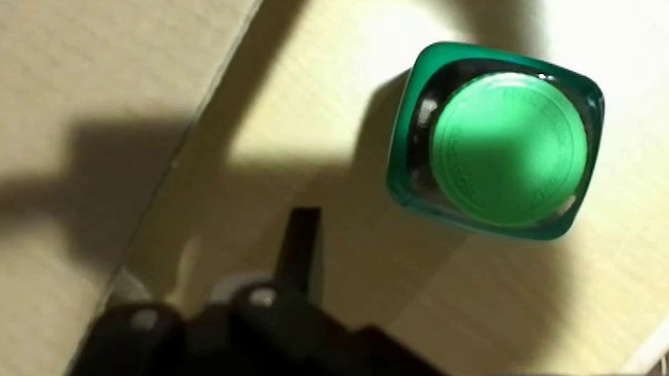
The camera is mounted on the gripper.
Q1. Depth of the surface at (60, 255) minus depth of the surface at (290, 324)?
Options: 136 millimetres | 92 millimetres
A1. 92 millimetres

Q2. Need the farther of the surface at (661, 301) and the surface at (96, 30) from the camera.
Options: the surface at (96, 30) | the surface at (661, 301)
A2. the surface at (661, 301)

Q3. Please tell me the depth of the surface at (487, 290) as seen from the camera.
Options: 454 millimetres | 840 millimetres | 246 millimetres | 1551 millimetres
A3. 454 millimetres

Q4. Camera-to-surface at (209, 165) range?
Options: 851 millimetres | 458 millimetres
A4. 458 millimetres

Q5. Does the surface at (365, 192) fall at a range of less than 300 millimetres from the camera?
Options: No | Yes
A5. No

